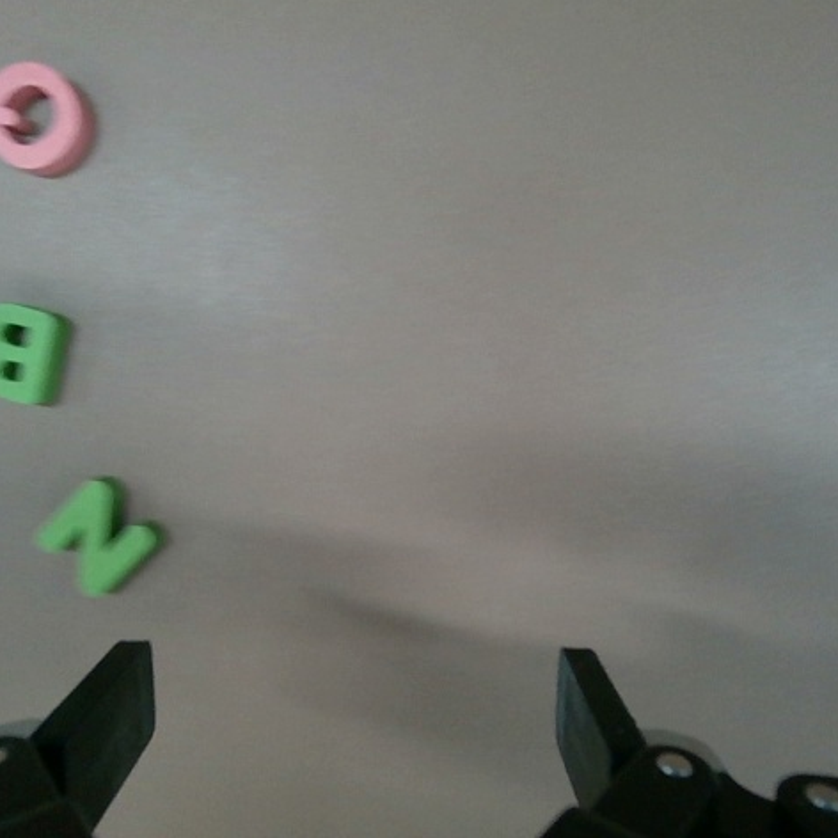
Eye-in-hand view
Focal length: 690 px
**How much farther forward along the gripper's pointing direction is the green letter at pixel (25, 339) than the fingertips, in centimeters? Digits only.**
7.1

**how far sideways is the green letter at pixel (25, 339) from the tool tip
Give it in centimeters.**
11.4 left

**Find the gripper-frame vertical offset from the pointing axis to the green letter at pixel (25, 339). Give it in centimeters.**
8.3 up

